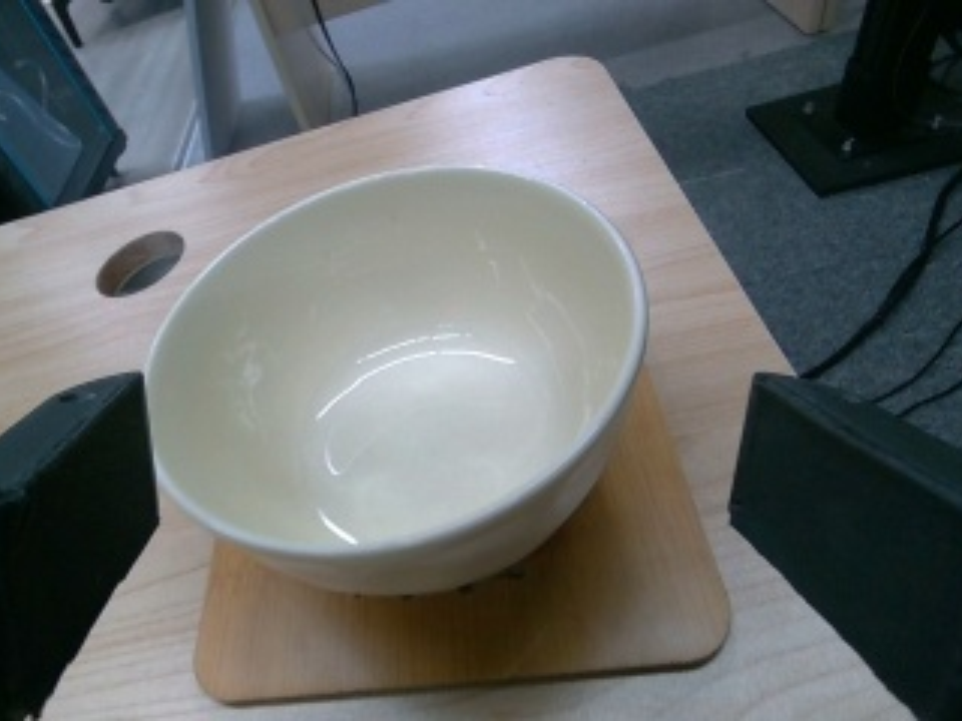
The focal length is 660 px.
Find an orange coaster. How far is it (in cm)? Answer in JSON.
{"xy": [608, 605], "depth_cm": 16.2}
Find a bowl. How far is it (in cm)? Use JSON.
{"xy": [398, 355], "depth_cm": 22.8}
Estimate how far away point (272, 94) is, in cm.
185.7
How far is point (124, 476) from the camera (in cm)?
8.4
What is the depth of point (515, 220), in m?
0.187
